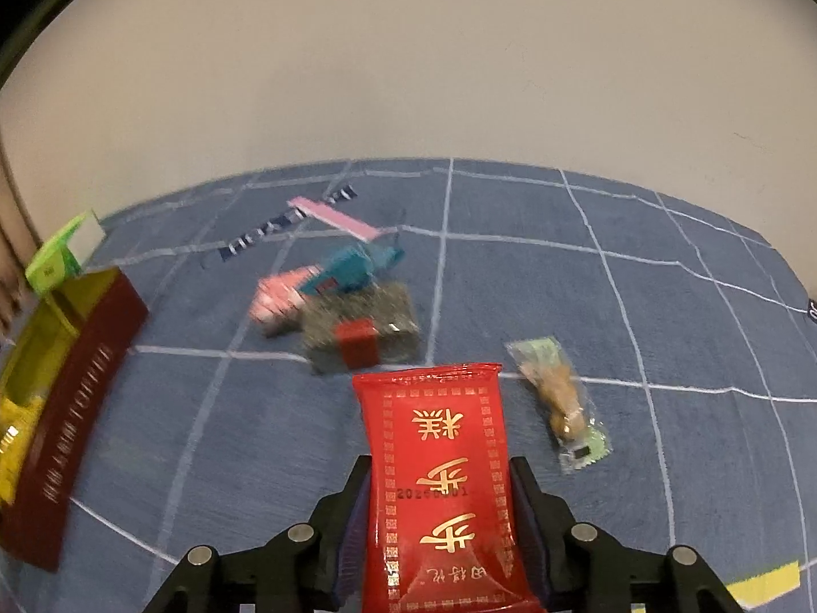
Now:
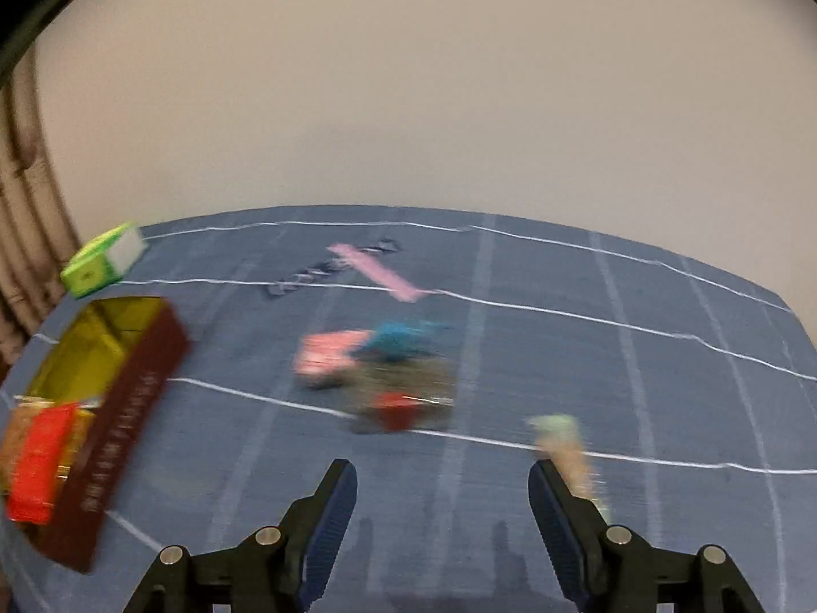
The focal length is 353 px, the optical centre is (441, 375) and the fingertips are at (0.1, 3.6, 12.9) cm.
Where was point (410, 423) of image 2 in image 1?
[374, 357]
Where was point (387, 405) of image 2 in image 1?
[346, 337]
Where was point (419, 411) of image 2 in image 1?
[382, 340]
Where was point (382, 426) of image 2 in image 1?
[344, 364]
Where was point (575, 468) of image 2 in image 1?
[563, 393]
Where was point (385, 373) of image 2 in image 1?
[344, 304]
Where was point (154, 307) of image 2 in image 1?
[107, 280]
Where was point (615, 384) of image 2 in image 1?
[599, 308]
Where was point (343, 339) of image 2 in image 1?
[298, 274]
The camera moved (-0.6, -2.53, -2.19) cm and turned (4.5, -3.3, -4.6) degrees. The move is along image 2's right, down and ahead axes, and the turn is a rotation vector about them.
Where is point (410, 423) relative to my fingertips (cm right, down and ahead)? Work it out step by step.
Same point in image 1: (374, 357)
Lens distortion: small
With the camera's turn undone = (374, 357) rotated by (-4.5, 3.3, 4.6) degrees = (395, 380)
Disparity in y = 380 - 423 = -43 px
Pixels from centre = 380 - 375 = 5 px
Depth = (focal length × move down - pixels from centre × move ahead) / disparity = (353 × (-2.53) - 5 × (-2.19)) / (-43) = (-893.09 - (-10.95)) / (-43) = -882.14 / (-43) = 20.5 cm
Right of the camera = (x - centre x) × depth / focal length = (410 - 441) × 20.5 / 353 = -1.8 cm
Down from the camera = (y - centre y) × depth / focal length = (423 - 375) × 20.5 / 353 = 2.8 cm
Offset = (right, down, depth) - fingertips = (-1.8, 2.8, 20.5) - (0.1, 3.6, 12.9) = (-1.9, -0.8, 7.6) cm
Between the fingers? no
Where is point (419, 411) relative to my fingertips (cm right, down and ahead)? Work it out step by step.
Same point in image 1: (382, 340)
Lens distortion: small
With the camera's turn undone = (382, 340) rotated by (-4.5, 3.3, 4.6) degrees = (405, 364)
Disparity in y = 364 - 411 = -47 px
Pixels from centre = 364 - 375 = -11 px
Depth = (focal length × move down - pixels from centre × move ahead) / disparity = (353 × (-2.53) - (-11) × (-2.19)) / (-47) = (-893.09 - 24.09) / (-47) = -917.18 / (-47) = 19.5 cm
Right of the camera = (x - centre x) × depth / focal length = (419 - 441) × 19.5 / 353 = -1.2 cm
Down from the camera = (y - centre y) × depth / focal length = (411 - 375) × 19.5 / 353 = 2.0 cm
Offset = (right, down, depth) - fingertips = (-1.2, 2.0, 19.5) - (0.1, 3.6, 12.9) = (-1.3, -1.6, 6.6) cm
Between the fingers? no
